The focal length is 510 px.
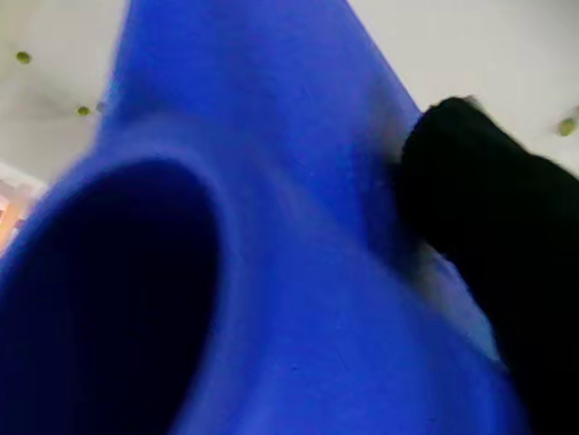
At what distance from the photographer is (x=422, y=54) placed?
171mm

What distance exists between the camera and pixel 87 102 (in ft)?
0.820

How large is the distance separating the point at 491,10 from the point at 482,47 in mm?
15

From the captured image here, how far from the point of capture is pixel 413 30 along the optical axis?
0.162 metres

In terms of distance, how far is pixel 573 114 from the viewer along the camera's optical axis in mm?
179

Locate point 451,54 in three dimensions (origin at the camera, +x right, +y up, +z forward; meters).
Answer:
(0.052, 0.053, 0.168)

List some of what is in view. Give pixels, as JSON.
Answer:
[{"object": "blue scraper", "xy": [258, 235]}]

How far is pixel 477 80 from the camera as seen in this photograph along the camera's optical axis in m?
0.176

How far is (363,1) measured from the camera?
156 millimetres

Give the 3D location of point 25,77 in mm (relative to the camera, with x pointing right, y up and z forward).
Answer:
(-130, 69, 244)

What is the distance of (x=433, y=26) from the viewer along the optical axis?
15.9cm

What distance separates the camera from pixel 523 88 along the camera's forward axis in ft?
0.570
